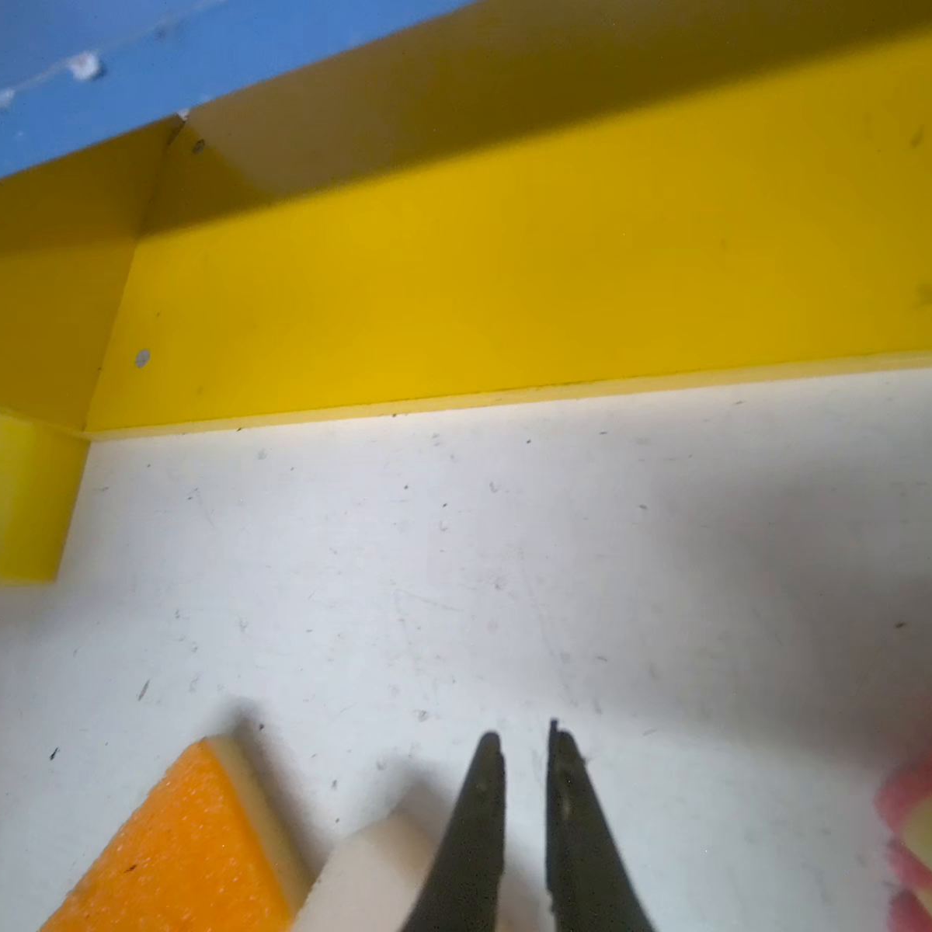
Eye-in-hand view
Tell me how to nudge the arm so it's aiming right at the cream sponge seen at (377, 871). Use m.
left by 0.041 m, down by 0.081 m
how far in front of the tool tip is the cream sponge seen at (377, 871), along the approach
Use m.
~0.024 m
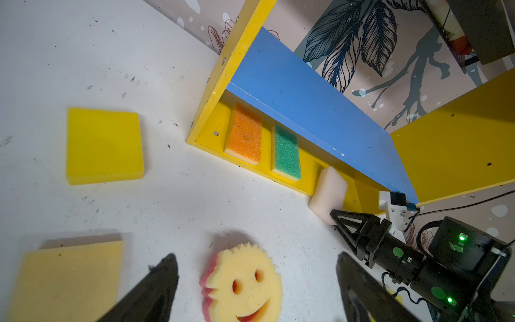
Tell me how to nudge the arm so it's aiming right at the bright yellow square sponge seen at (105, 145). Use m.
left by 0.180 m, up by 0.002 m
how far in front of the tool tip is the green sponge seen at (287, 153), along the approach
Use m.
~0.303 m
